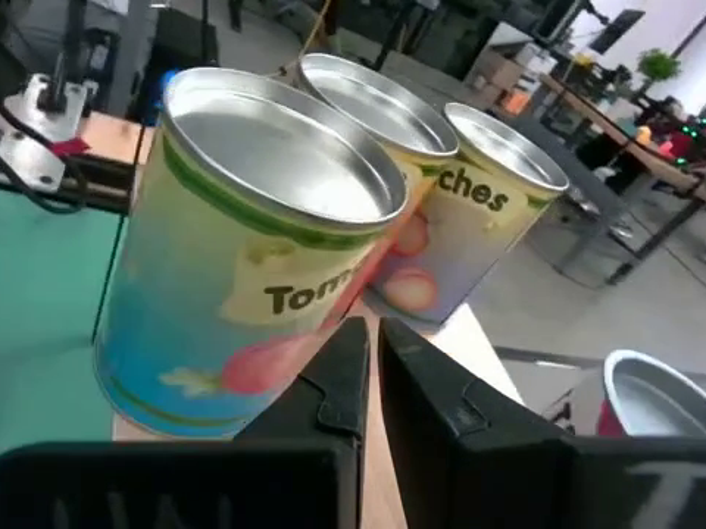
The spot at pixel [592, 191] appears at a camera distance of 288 cm.
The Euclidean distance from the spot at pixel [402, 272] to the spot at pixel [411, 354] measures 15 cm.
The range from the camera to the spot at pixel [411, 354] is 8 cm.
